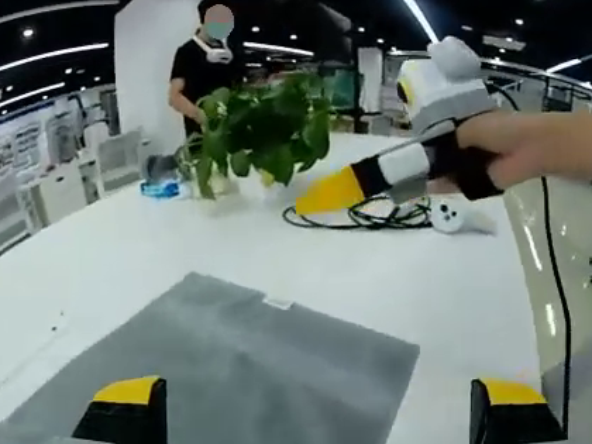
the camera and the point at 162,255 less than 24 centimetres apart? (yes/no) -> no
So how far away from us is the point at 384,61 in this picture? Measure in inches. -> The point at 384,61 sits about 223 inches away.
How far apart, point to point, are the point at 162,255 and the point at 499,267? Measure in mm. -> Estimated: 574 millimetres.
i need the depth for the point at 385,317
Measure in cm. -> About 33 centimetres.
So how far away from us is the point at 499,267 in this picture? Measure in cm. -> Its depth is about 39 centimetres.
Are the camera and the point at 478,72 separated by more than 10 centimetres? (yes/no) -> yes
